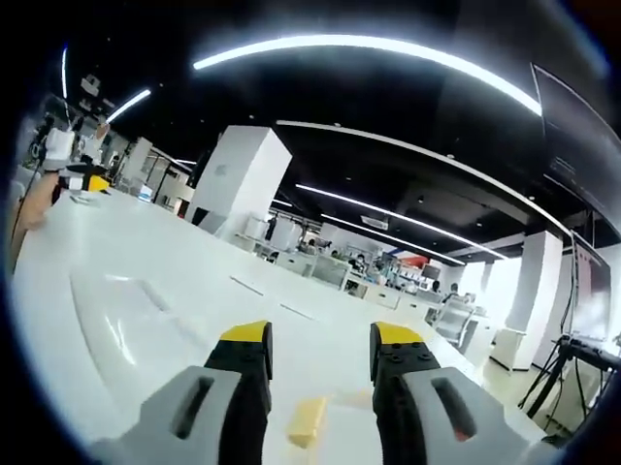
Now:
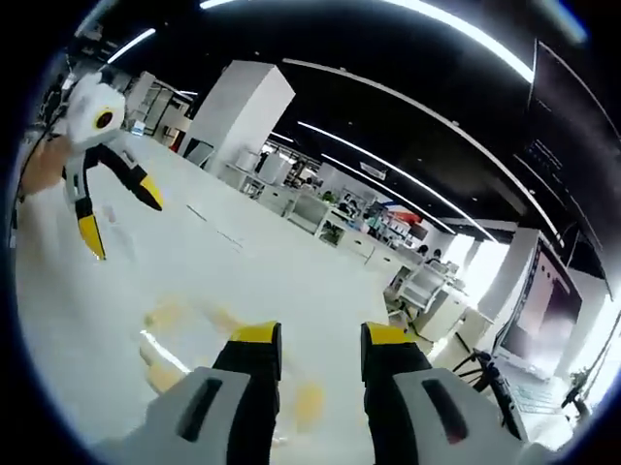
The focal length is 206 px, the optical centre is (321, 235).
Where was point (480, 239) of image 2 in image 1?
[491, 261]
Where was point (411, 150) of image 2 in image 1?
[409, 194]
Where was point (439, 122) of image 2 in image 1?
[434, 160]
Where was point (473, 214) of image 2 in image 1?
[478, 240]
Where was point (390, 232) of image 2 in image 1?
[401, 280]
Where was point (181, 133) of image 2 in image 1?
[185, 202]
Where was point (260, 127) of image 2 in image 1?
[263, 192]
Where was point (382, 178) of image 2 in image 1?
[385, 228]
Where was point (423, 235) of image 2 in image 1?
[436, 274]
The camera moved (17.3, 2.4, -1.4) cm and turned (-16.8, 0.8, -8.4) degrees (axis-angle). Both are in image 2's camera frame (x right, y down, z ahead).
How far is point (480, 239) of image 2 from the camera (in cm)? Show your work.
Match in image 1: (491, 261)
Lens distortion: too large to triangulate
Depth by eye: about 424.3 cm
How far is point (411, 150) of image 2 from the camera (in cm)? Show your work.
Match in image 1: (409, 194)
Lens distortion: too large to triangulate
Depth by eye: about 343.5 cm
